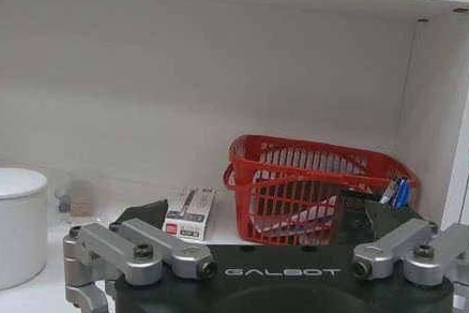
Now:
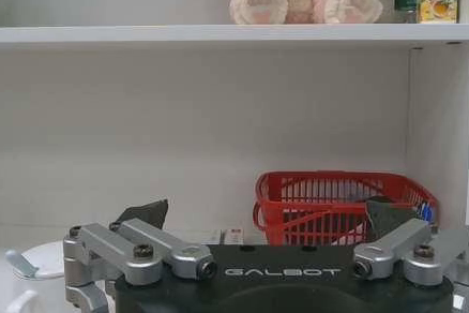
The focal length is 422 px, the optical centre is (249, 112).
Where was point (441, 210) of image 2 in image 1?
[423, 192]
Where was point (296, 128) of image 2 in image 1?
[284, 92]
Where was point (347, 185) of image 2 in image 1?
[330, 159]
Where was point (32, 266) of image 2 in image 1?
out of view
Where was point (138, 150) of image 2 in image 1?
[117, 96]
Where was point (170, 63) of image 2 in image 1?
[161, 8]
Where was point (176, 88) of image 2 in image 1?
[163, 35]
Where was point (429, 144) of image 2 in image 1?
[421, 122]
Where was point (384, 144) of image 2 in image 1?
[375, 120]
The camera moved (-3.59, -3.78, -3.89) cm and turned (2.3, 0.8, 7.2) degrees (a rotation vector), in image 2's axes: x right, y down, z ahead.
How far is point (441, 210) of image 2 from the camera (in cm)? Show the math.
Same point in image 1: (423, 192)
Lens distortion: small
With the camera's turn undone = (423, 192) rotated by (-2.3, -0.8, -7.2) degrees = (427, 187)
Disparity in y = 187 − 210 = -23 px
Pixels from centre = 187 − 112 = 75 px
Depth = (focal length × move down − pixels from centre × move ahead) ÷ disparity = (422 × (-3.78) − 75 × (-3.89)) ÷ (-23) = (-1595.16 − (-291.75)) ÷ (-23) = -1303.41 ÷ (-23) = 56.7 cm
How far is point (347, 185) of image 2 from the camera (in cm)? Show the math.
Same point in image 1: (330, 159)
Lens distortion: small
With the camera's turn undone = (330, 159) rotated by (-2.3, -0.8, -7.2) degrees = (331, 166)
Disparity in y = 166 − 185 = -19 px
Pixels from centre = 166 − 112 = 54 px
Depth = (focal length × move down − pixels from centre × move ahead) ÷ disparity = (422 × (-3.78) − 54 × (-3.89)) ÷ (-19) = (-1595.16 − (-210.06)) ÷ (-19) = -1385.1 ÷ (-19) = 72.9 cm
